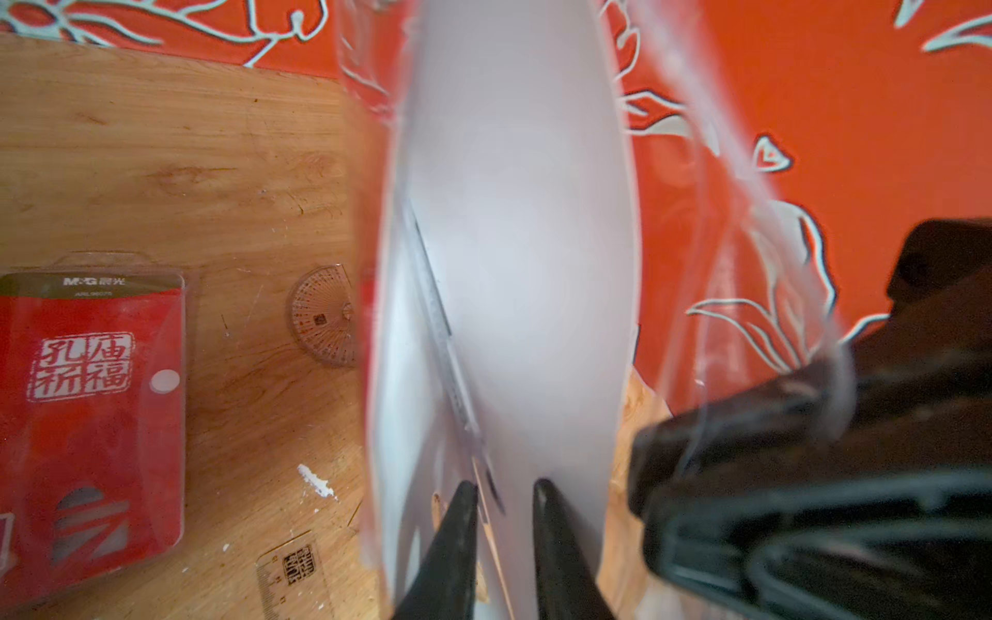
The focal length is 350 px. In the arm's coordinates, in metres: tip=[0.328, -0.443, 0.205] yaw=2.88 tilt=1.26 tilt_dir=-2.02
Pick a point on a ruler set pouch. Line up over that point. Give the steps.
Ruler set pouch: at (91, 324)
Where the gripper would land: (348, 574)
Offset right in the image ≈ -0.181 m
Offset up in the image ≈ 0.103 m
Image right, in the arm's axes = (cos(yaw), sin(yaw)) = (cos(2.88), sin(2.88)) = (-0.966, 0.259)
Image up, in the arm's axes = (-sin(yaw), cos(yaw)) = (-0.259, -0.966)
Move = offset right × image right + offset up × image up = -0.181 × (-0.966, 0.259) + 0.103 × (-0.259, -0.966) = (0.148, -0.146) m
Target = tip + move = (0.328, -0.443) + (0.148, -0.146) = (0.476, -0.589) m
Length of the move = √(0.148² + (-0.146)²) = 0.208 m
Lined up before moving (within 0.02 m)? 0.208 ≥ 0.02, so no
